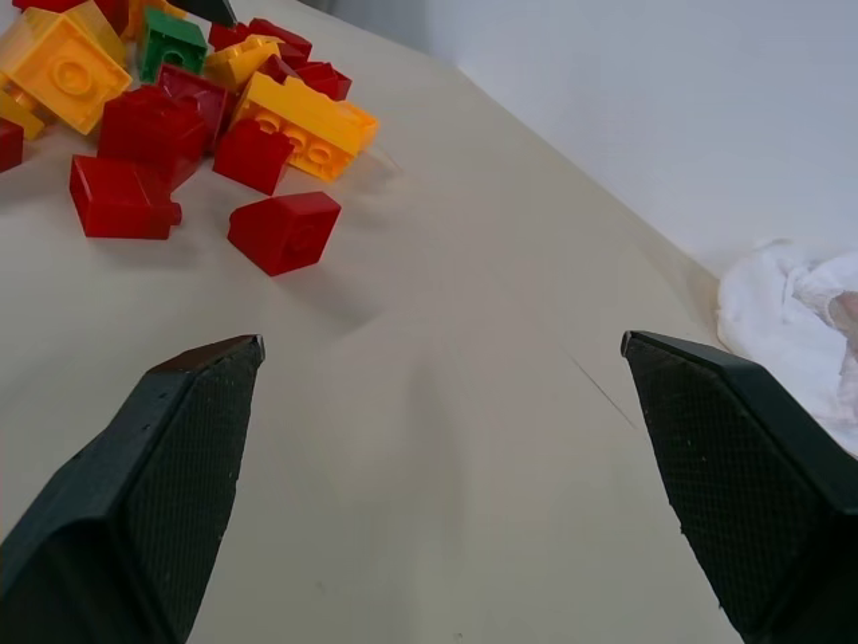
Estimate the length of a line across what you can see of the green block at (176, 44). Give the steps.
True size ≈ 3.4 cm
Edge pixels: (138, 44), (207, 44)
Size in the image = 207 - 138 = 69 px
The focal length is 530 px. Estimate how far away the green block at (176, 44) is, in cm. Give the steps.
Depth = focal length × true size / size in the image = 530 × 3.4 / 69 = 26.1 cm
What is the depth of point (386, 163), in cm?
40.0
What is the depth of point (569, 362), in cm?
28.3
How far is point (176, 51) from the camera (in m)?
0.27
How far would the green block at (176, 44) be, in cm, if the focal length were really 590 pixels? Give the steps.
Depth = focal length × true size / size in the image = 590 × 3.4 / 69 = 29.1 cm
